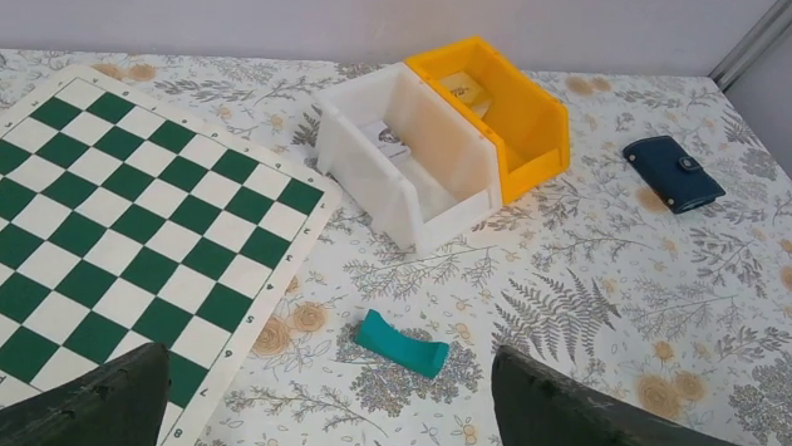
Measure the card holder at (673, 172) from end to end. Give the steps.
True span: about 10.5 cm
Edges: (645, 140), (701, 205)
Span in the image = sqrt((701 - 645)^2 + (205 - 140)^2) = 86 px
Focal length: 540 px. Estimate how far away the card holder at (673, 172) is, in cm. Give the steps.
Distance from the camera = focal length * true span / span in the image = 540 * 10.5 / 86 = 65.9 cm
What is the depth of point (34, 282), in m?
0.444
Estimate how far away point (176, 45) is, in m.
0.619
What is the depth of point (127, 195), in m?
0.506
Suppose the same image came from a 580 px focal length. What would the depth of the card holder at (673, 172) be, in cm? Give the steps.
Distance from the camera = focal length * true span / span in the image = 580 * 10.5 / 86 = 70.8 cm
